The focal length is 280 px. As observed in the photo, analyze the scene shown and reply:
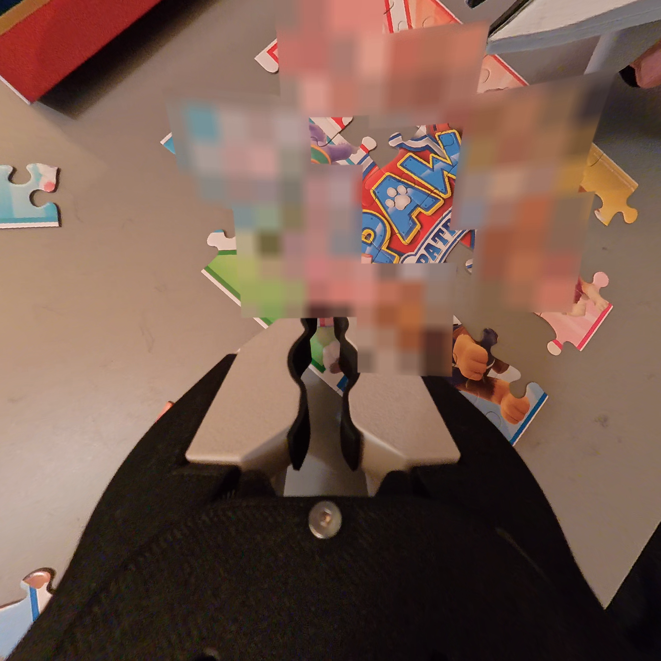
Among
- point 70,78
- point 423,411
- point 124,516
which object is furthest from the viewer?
point 70,78

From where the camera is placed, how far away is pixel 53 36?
0.423 feet

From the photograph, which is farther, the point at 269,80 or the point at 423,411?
the point at 269,80

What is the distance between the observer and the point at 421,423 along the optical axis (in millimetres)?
73

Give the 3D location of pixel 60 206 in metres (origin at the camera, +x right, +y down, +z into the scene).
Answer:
(-0.143, -0.066, 0.147)

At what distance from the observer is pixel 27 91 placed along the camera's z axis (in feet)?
0.436

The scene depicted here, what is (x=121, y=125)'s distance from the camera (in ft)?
0.505

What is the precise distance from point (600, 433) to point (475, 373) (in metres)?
0.085

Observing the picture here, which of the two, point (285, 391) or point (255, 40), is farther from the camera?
point (255, 40)

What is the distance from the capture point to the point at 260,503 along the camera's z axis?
52 mm

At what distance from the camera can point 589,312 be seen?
17.3 cm

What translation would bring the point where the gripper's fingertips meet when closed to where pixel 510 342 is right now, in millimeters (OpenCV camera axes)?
(108, 22, 13)

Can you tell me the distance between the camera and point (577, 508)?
0.161m

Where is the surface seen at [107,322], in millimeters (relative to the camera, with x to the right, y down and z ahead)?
(-116, -4, 144)

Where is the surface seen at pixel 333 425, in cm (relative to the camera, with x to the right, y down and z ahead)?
(0.1, 5.2, 15.1)

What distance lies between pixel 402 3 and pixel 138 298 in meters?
0.246

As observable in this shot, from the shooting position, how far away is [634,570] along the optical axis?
6.97 inches

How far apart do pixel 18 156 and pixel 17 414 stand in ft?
0.441

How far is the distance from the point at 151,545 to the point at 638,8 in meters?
0.176

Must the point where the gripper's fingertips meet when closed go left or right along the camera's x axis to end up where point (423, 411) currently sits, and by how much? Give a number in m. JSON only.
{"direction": "right", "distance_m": 0.025}

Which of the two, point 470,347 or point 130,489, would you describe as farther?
point 470,347

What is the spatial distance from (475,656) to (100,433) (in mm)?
169

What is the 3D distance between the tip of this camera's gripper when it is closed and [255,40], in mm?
167

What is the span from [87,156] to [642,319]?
0.342m

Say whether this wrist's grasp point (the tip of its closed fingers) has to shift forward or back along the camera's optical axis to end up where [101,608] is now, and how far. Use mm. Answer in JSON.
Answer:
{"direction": "back", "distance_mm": 112}

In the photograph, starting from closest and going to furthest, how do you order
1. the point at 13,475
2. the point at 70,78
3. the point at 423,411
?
1. the point at 423,411
2. the point at 13,475
3. the point at 70,78

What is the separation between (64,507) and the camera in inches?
5.29
